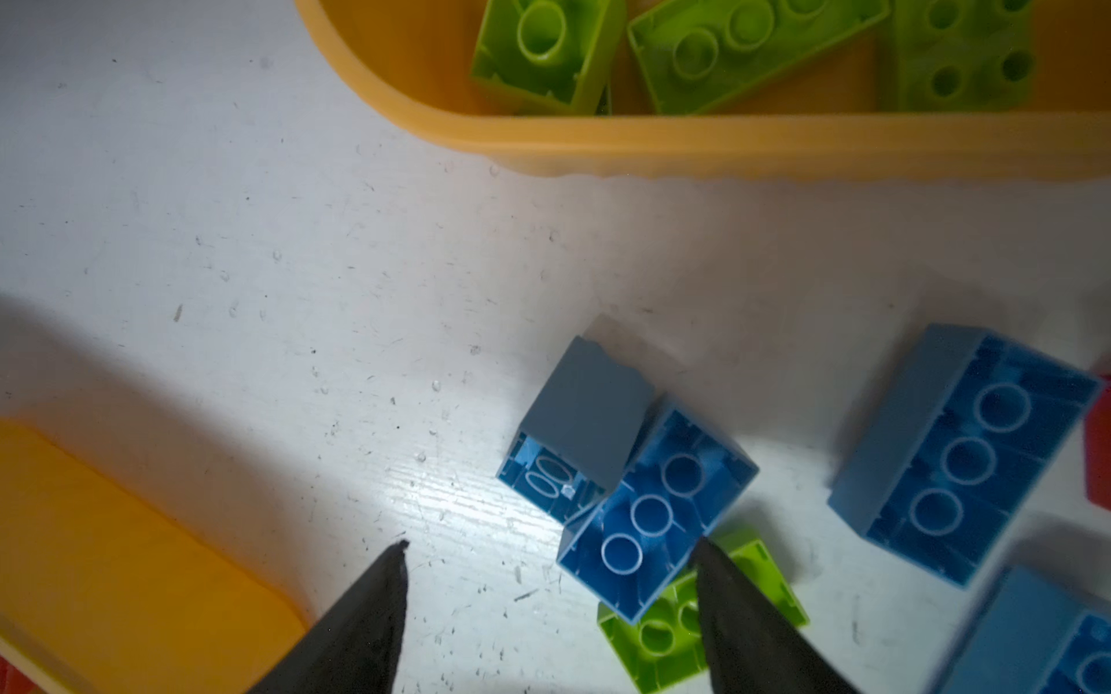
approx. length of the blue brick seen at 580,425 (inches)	2.3
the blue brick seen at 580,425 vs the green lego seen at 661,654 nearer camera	blue brick
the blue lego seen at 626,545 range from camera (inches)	5.2
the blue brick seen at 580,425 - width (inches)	1.2
